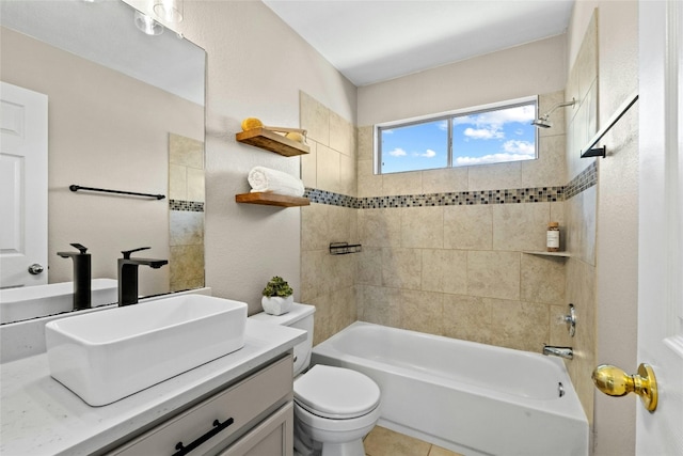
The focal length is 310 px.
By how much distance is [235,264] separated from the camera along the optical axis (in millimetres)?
1742

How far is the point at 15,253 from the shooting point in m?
0.97

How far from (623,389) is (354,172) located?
2.64 metres

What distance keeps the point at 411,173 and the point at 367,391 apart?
5.96 ft

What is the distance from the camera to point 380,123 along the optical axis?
2910 millimetres

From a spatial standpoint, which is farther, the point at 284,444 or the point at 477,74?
the point at 477,74

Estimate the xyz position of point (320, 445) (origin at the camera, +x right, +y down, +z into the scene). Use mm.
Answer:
(-107, 1124, 1610)

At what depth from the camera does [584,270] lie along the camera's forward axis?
160cm

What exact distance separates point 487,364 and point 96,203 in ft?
8.53

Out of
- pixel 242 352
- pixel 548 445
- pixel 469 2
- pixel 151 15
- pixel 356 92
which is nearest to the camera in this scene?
pixel 242 352

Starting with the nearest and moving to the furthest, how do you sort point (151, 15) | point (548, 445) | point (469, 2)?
point (151, 15), point (548, 445), point (469, 2)

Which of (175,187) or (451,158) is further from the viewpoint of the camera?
(451,158)

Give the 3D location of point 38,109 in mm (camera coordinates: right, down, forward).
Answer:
(-982, -385, 1013)

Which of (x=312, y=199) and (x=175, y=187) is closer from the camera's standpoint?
(x=175, y=187)

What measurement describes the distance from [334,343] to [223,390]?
1.69m

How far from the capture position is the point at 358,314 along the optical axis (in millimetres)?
3000

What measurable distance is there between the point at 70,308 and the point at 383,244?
7.32 ft

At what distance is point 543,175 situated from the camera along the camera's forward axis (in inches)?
89.6

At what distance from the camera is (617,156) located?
3.91 ft

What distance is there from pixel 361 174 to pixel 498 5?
62.3 inches

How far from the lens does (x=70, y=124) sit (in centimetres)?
108

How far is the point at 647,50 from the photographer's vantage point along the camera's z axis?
51 cm

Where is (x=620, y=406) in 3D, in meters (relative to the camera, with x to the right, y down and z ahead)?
(1.03, 0.66, 1.15)
